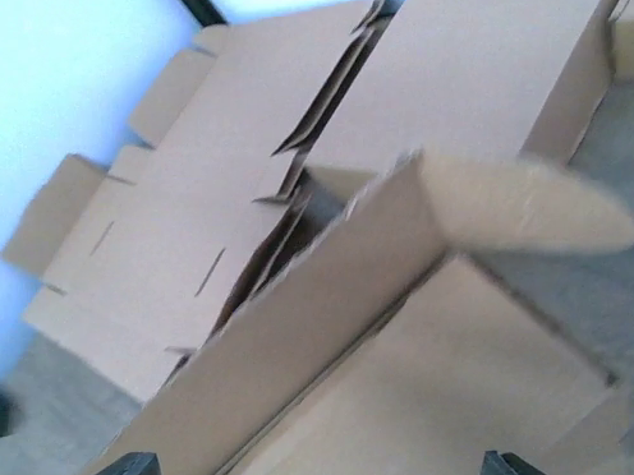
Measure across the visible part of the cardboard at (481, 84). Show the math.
True span ≈ 20.2 cm
Edges: (353, 84), (607, 84)
Span in pixels = 607 - 353 = 254 px
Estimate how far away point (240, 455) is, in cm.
17.6
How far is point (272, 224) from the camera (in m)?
0.510
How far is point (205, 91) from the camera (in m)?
0.729
